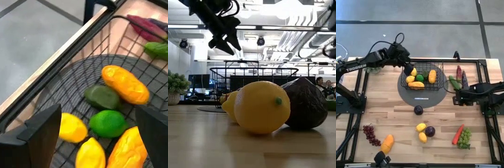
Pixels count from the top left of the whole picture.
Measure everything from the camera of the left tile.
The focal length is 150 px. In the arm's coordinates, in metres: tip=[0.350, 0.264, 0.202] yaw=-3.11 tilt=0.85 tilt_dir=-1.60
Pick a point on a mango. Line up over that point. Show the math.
Mango: at (125, 84)
Going straight down, the gripper lands at: (88, 144)
Offset right in the picture ≈ 0.074 m
Offset up in the picture ≈ 0.110 m
Picture right, in the arm's axes = (cos(yaw), sin(yaw)) = (cos(-3.11), sin(-3.11)) = (-1.000, -0.032)
Picture up, in the arm's axes = (-sin(yaw), cos(yaw)) = (0.032, -1.000)
Move = offset right * picture right + offset up * picture up = 0.074 * (-1.000, -0.032) + 0.110 * (0.032, -1.000) = (-0.070, -0.112) m
Target = tip + move = (0.350, 0.264) + (-0.070, -0.112) = (0.280, 0.152) m
Length of the move = sqrt((-0.070)^2 + (-0.112)^2) = 0.132 m
Lined up before moving (within 0.02 m)? 0.132 >= 0.02, so no
